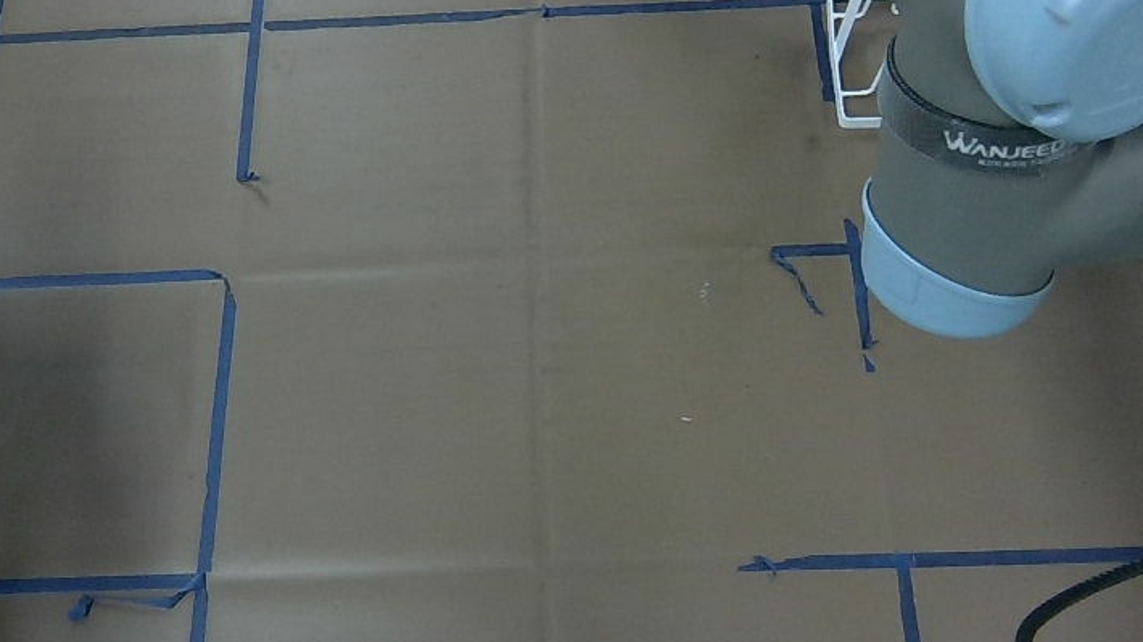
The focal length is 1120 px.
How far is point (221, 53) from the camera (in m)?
0.983
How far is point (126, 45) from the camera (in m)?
0.993
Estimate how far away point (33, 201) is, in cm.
93.9
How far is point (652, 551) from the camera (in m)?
0.787
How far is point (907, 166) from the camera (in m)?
0.412
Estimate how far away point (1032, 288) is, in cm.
43.8
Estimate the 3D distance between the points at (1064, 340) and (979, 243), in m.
0.484
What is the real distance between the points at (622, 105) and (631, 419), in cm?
27.4
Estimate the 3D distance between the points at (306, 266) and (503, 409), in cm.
20.0
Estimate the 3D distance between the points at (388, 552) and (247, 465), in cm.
12.7
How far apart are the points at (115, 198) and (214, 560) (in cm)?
32.2
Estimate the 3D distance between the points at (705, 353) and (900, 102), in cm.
45.8
